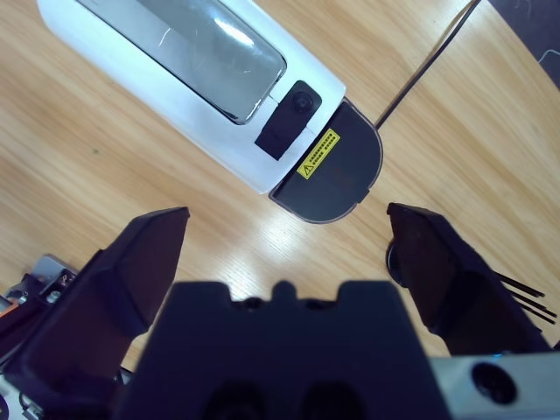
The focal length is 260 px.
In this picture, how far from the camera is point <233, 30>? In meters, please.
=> about 0.153 meters
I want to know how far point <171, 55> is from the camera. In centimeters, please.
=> about 15.2 centimeters
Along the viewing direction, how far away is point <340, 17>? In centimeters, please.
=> about 35.1 centimeters
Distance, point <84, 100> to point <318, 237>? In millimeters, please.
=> about 376 millimeters
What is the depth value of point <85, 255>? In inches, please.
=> about 15.0 inches
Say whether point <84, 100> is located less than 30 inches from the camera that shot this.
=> yes
